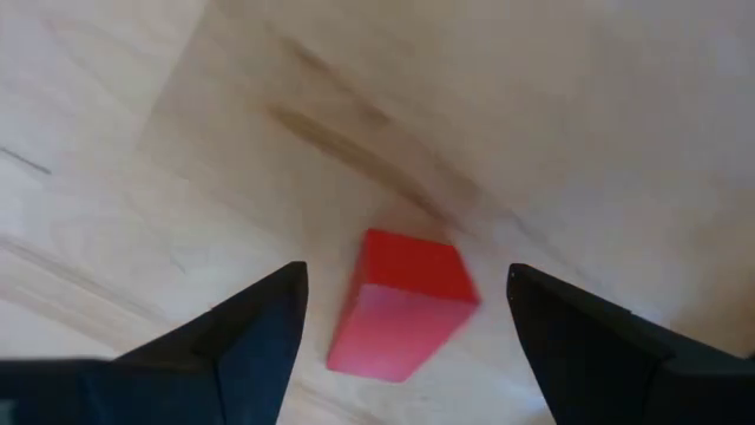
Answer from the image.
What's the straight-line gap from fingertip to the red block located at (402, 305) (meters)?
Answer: 0.010 m.
